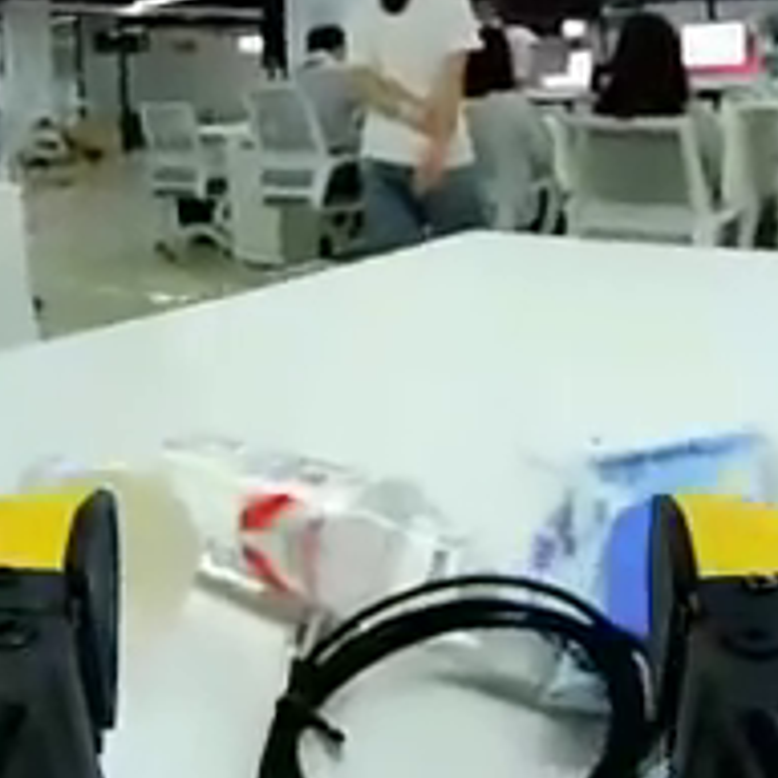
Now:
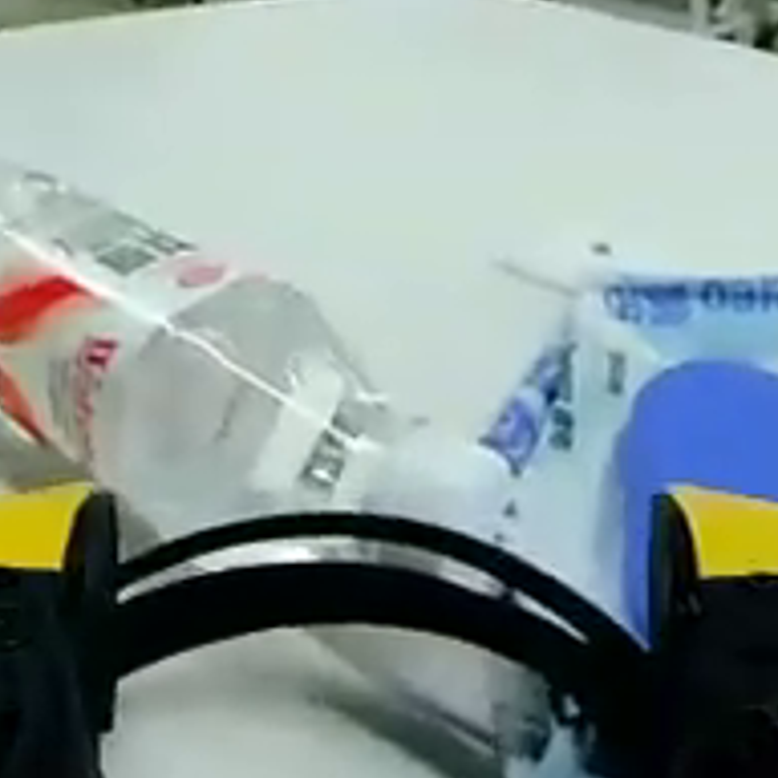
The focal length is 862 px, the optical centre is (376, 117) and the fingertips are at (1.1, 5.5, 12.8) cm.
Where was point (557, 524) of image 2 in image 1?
[568, 584]
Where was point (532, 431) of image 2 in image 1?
[551, 548]
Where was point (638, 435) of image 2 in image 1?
[618, 539]
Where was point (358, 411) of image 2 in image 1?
[451, 538]
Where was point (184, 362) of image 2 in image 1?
[360, 528]
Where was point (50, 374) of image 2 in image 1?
[286, 547]
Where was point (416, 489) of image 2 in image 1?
[485, 562]
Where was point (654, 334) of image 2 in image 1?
[627, 486]
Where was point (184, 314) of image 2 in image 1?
[355, 503]
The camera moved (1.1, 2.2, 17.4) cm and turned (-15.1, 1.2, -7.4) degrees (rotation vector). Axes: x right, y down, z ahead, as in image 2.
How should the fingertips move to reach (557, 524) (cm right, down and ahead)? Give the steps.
In image 1: (568, 584)
Lens distortion: too large to triangulate
Estimated depth ≈ 17.7 cm
Right of the camera ≈ 4.1 cm
Down from the camera ≈ 9.3 cm
From the fingertips = (right, down, depth) - fingertips = (4.1, 9.3, 17.7) - (1.1, 5.5, 12.8) = (3.0, 3.8, 4.9) cm
Would the fingertips close on that exact spot? no
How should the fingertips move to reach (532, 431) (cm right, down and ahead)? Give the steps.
In image 1: (551, 548)
Lens distortion: too large to triangulate
Estimated depth ≈ 21.0 cm
Right of the camera ≈ 4.0 cm
Down from the camera ≈ 8.1 cm
From the fingertips = (right, down, depth) - fingertips = (4.0, 8.1, 21.0) - (1.1, 5.5, 12.8) = (2.9, 2.6, 8.2) cm
Would the fingertips close on that exact spot? no
